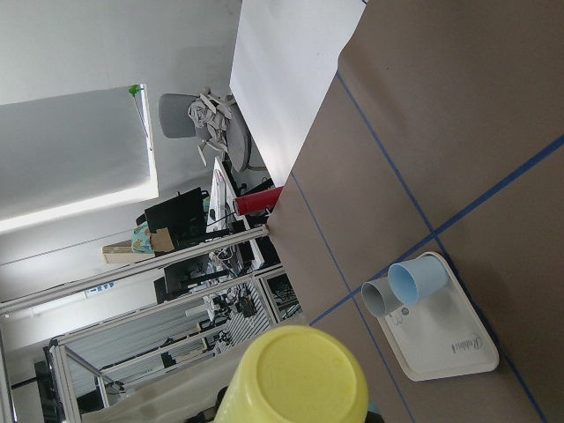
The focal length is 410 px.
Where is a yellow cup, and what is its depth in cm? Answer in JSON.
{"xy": [296, 374], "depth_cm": 17.4}
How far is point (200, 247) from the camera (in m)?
1.464
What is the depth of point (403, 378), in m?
0.961
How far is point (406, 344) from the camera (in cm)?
90.5
